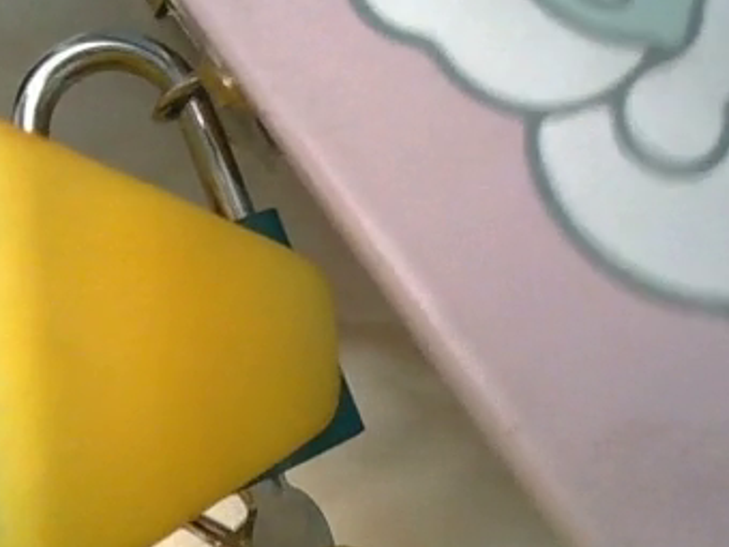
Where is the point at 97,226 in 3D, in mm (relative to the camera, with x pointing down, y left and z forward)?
(-3, 19, 59)

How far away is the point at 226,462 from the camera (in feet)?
0.218

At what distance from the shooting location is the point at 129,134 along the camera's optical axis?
0.130 m

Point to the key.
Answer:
[284, 528]

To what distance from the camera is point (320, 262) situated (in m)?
0.128

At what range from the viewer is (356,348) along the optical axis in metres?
0.127

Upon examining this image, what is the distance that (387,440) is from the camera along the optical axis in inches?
4.97

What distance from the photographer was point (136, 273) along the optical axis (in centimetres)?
6.1

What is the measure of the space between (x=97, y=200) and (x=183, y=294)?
10mm

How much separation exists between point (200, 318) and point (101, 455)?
0.014 meters

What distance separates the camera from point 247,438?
69mm

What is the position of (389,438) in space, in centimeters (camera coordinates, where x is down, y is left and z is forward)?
(2.5, -0.3, 12.6)

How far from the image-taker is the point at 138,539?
59 mm

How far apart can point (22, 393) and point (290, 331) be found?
0.027 m

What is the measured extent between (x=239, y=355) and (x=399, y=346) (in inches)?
2.35
